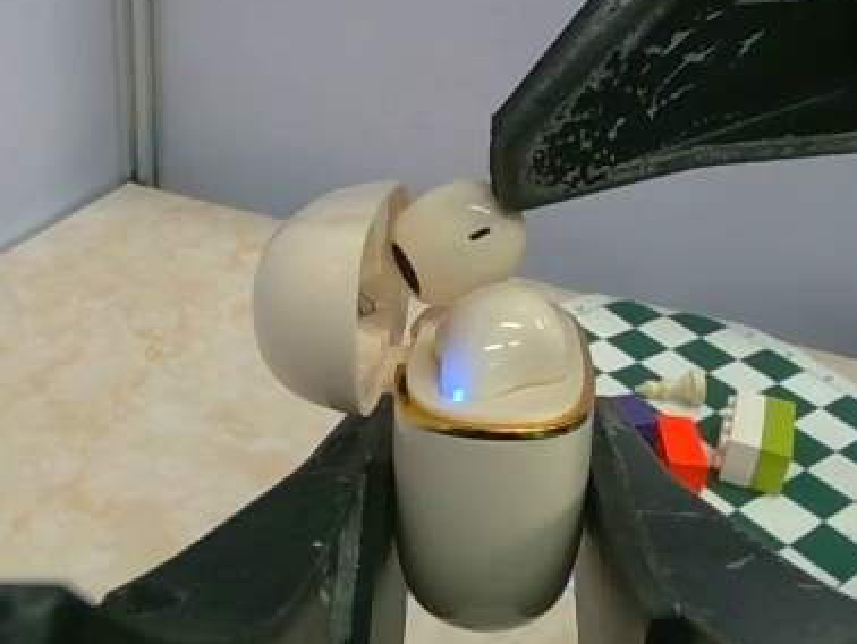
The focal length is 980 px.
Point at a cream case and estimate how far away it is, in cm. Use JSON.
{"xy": [488, 438], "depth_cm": 9.9}
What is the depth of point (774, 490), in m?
0.61
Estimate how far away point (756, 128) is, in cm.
13.3
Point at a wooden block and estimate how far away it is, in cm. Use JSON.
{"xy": [756, 434], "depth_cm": 61.0}
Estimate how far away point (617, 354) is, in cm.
73.9
